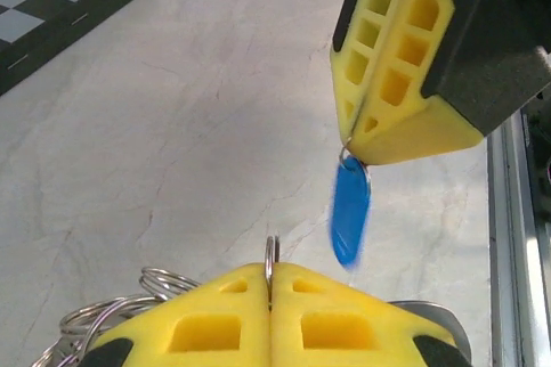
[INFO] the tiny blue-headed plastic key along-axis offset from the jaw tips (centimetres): 5.5
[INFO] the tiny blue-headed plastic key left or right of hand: right
